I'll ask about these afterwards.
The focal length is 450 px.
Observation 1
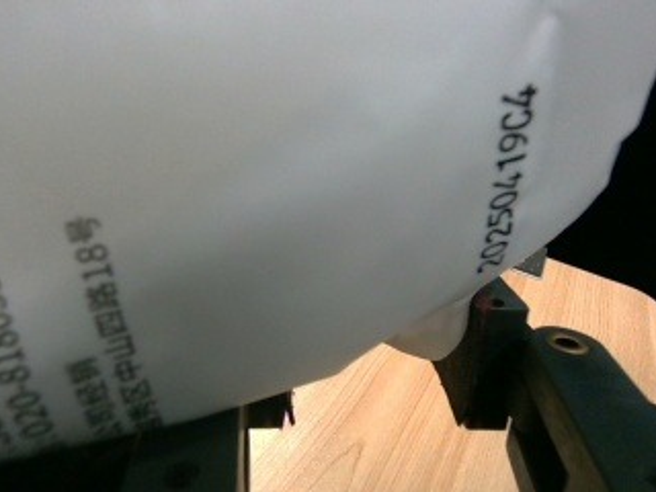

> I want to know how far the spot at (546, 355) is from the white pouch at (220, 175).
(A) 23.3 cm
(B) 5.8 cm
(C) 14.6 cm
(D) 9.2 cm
(B) 5.8 cm
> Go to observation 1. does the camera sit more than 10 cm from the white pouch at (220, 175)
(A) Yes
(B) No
(B) No
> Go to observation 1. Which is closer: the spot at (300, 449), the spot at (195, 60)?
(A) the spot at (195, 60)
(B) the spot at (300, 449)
(A) the spot at (195, 60)
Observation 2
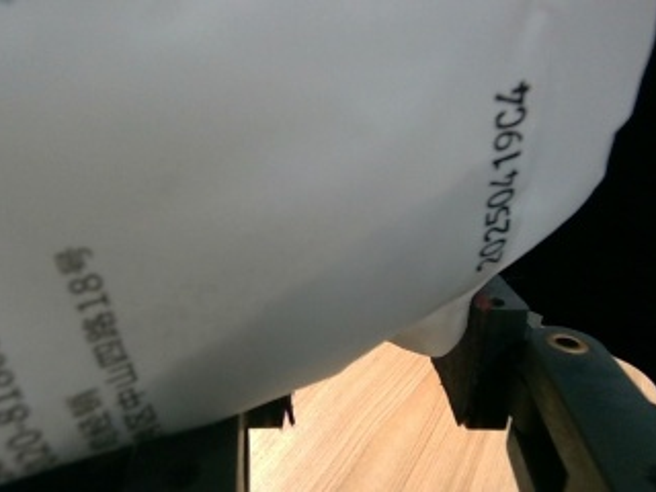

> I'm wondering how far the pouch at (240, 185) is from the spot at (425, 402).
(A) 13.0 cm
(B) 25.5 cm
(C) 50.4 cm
(B) 25.5 cm
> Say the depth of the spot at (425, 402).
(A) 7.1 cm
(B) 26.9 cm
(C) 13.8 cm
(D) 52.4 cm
(B) 26.9 cm
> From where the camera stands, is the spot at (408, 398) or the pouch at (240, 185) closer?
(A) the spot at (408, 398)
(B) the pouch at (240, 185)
(B) the pouch at (240, 185)
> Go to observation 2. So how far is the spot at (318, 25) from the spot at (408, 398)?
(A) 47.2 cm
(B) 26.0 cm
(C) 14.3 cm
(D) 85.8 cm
(B) 26.0 cm
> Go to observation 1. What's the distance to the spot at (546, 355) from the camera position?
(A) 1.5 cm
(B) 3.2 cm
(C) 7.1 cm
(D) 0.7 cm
(C) 7.1 cm
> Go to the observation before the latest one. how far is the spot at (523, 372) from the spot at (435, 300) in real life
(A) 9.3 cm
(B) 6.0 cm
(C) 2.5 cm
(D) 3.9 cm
(C) 2.5 cm
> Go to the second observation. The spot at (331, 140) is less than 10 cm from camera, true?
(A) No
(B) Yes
(B) Yes
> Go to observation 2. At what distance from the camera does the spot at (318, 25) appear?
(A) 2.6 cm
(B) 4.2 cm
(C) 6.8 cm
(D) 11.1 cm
(B) 4.2 cm
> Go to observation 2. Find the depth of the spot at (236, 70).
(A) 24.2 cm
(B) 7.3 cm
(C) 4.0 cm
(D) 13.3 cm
(C) 4.0 cm
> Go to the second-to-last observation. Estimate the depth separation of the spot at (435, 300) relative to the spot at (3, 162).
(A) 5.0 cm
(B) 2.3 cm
(B) 2.3 cm
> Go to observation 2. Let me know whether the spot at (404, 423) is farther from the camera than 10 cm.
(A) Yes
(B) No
(A) Yes
